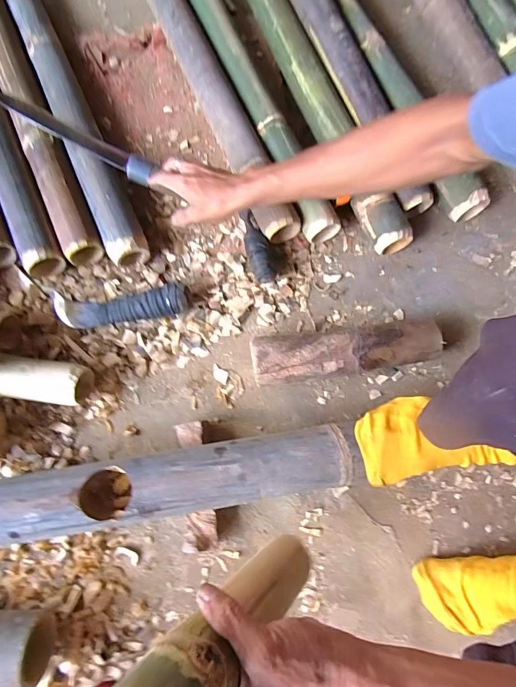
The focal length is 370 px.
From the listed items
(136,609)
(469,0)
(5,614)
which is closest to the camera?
(5,614)

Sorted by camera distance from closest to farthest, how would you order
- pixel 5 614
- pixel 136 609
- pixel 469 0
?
pixel 5 614, pixel 136 609, pixel 469 0

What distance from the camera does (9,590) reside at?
1.490 ft

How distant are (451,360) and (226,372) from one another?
0.335 metres

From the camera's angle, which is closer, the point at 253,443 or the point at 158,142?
the point at 253,443

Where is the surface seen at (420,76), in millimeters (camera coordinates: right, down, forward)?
(279, -463, 669)

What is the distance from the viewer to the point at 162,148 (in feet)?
2.090

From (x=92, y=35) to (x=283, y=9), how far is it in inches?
13.71

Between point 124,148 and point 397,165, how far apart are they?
48.8 cm

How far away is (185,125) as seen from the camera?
64.1cm

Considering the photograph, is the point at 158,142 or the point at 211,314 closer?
the point at 211,314

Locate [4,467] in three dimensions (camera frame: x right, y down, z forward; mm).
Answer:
(-343, 169, 484)

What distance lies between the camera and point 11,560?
1.512ft

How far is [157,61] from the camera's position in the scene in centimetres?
67.4

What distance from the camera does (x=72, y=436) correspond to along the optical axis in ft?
1.711

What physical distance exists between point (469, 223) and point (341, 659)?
0.610 m

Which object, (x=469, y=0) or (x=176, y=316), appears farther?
(x=469, y=0)

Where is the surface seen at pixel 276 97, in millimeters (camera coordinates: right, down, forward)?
(29, -413, 637)

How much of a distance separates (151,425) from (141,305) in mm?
176

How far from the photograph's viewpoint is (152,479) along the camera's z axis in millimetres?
415

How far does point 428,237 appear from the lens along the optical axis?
609 millimetres

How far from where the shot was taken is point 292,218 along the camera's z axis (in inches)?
21.33

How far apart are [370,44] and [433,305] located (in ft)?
1.406
